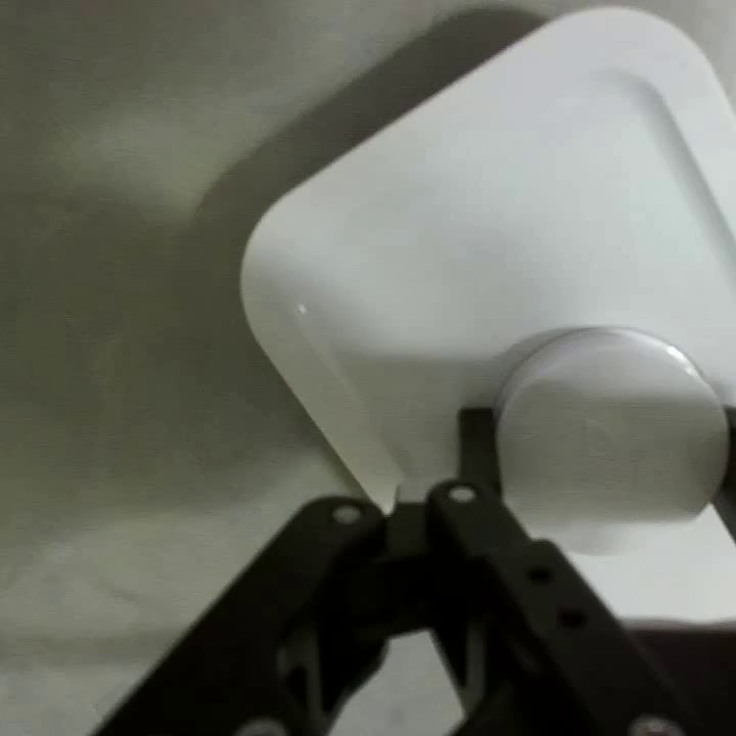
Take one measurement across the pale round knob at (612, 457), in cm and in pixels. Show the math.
True size ~ 4.9 cm
Endpoints: (602, 327), (620, 542)
Size in pixels = sqrt((620 - 602)**2 + (542 - 327)**2) = 216 px
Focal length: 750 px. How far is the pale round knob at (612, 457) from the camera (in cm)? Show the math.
Distance = focal length * true size / size in pixels = 750 * 4.9 / 216 = 17.0 cm
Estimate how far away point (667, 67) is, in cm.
13.6
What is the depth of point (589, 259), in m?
0.155
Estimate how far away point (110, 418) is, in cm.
19.8
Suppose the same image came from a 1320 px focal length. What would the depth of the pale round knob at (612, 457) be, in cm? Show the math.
Distance = focal length * true size / size in pixels = 1320 * 4.9 / 216 = 29.9 cm
